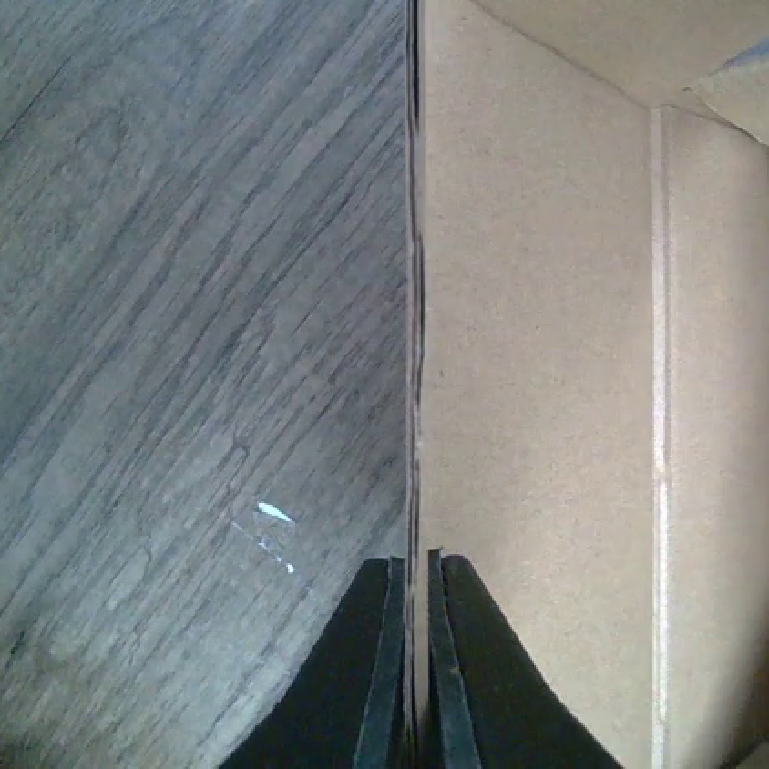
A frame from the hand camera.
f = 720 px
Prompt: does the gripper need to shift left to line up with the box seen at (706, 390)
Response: no

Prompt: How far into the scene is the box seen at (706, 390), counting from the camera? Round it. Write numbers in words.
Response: eighteen centimetres

